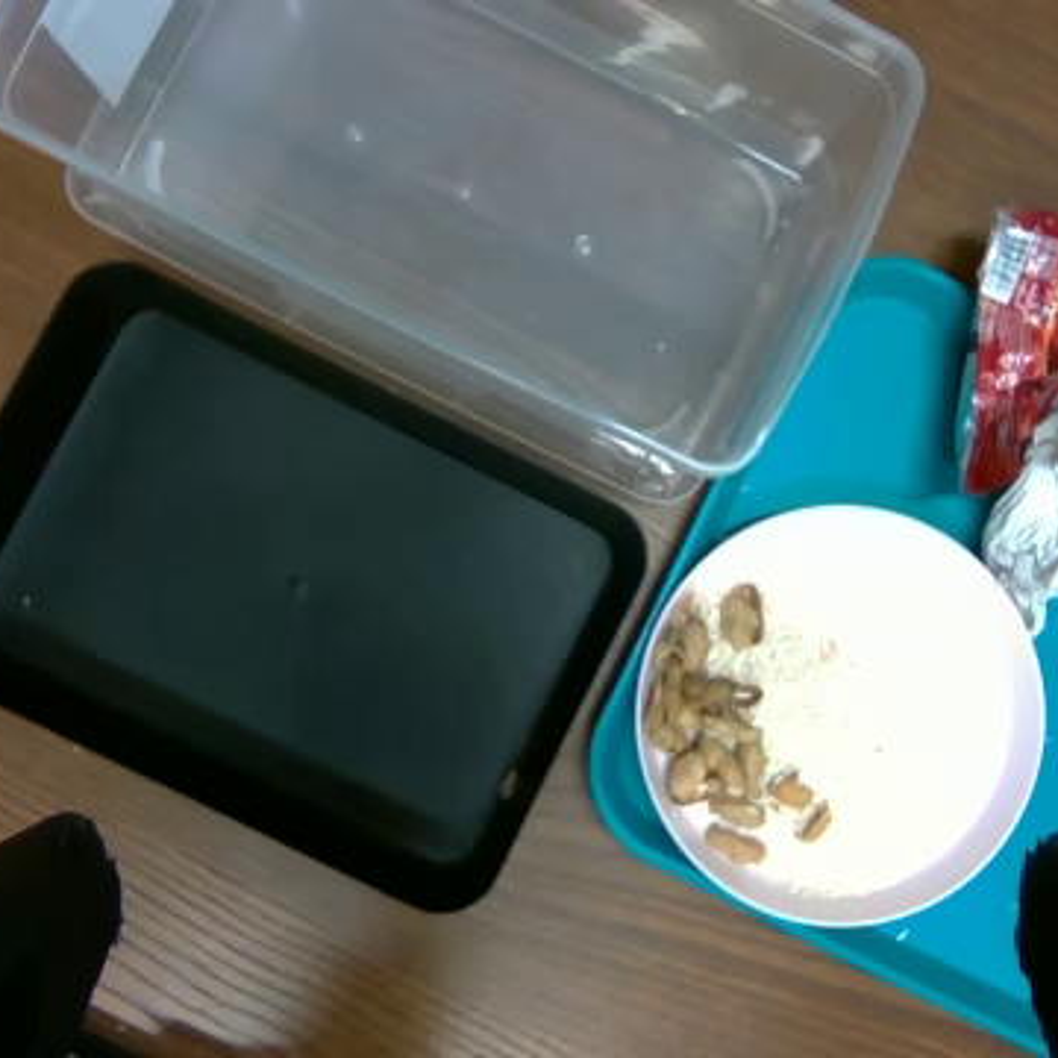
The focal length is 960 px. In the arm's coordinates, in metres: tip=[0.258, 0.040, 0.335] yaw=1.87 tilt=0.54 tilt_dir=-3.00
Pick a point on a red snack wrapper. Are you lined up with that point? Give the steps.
Red snack wrapper: at (1050, 336)
Where the gripper would land: (493, 660)
Offset right in the picture: about 0.246 m
Offset up in the picture: about 0.148 m
Picture right, in the arm's axes = (cos(yaw), sin(yaw)) = (cos(1.87), sin(1.87)) = (-0.295, 0.956)
Picture up, in the arm's axes = (-sin(yaw), cos(yaw)) = (-0.956, -0.295)
Move = offset right * picture right + offset up * picture up = 0.246 * (-0.295, 0.956) + 0.148 * (-0.956, -0.295) = (-0.214, 0.192) m
Target = tip + move = (0.258, 0.040) + (-0.214, 0.192) = (0.044, 0.232) m
Distance to move = sqrt((-0.214)^2 + 0.192^2) = 0.288 m
Lined up (within 0.02 m)? 0.288 >= 0.02, so no
